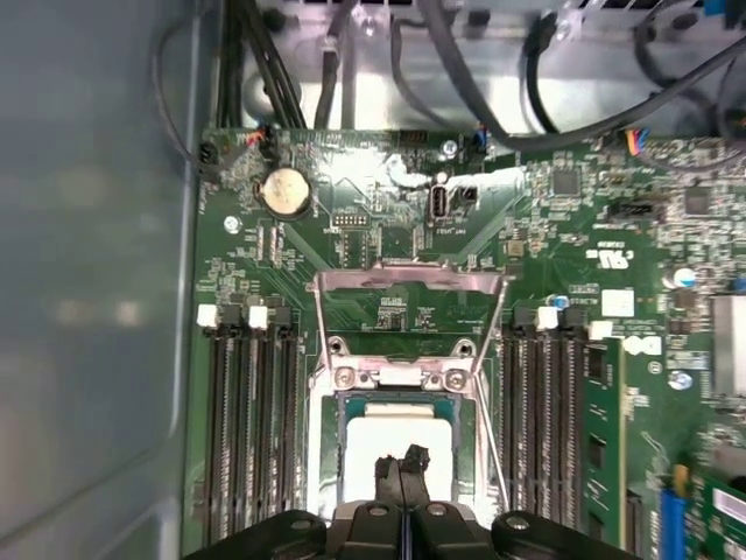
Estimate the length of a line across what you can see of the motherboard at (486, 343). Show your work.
Physical span: about 23.0 cm
Opposite edges: (191, 340), (737, 346)
Span in pixels = sqrt((737 - 191)^2 + (346 - 340)^2) = 546 px
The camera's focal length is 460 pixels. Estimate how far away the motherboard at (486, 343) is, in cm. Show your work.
Depth = focal length * physical span / span in pixels = 460 * 23.0 / 546 = 19.4 cm
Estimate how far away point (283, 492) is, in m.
0.195
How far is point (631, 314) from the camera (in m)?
0.200
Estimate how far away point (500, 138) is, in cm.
18.4
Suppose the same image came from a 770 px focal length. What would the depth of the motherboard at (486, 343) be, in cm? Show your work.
Depth = focal length * physical span / span in pixels = 770 * 23.0 / 546 = 32.4 cm
